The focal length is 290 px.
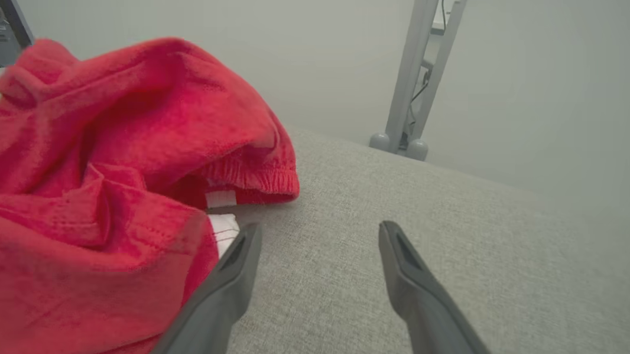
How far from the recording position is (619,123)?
41.8 centimetres

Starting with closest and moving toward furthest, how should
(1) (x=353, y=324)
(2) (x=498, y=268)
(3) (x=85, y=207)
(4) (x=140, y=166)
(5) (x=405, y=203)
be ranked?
1. (3) (x=85, y=207)
2. (4) (x=140, y=166)
3. (1) (x=353, y=324)
4. (2) (x=498, y=268)
5. (5) (x=405, y=203)

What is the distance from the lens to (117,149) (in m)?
0.118

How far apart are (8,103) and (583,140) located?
24.99 inches

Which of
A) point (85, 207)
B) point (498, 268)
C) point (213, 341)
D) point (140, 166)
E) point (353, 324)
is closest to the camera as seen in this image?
point (213, 341)

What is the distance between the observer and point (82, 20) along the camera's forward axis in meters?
0.671

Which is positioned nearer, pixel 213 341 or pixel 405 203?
pixel 213 341

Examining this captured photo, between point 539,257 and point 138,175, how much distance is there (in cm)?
23.5

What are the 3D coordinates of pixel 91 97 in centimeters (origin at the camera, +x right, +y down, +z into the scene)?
(-8.2, -2.9, 10.8)

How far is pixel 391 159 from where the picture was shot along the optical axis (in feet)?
0.938

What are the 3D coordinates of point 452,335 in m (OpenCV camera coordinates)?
(0.031, 0.036, 0.062)

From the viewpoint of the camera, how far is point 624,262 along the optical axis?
0.188m

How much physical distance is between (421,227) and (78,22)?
0.864 meters

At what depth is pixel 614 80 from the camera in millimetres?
398

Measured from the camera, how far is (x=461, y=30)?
44.2 cm

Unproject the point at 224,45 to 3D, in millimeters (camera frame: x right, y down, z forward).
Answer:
(-175, -252, 584)

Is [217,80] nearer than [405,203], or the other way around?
[217,80]

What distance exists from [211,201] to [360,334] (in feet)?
0.400

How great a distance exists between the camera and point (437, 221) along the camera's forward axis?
0.206 m

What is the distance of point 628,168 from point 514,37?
0.281 m

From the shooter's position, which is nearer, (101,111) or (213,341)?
(213,341)

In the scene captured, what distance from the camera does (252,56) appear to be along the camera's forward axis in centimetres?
57.6
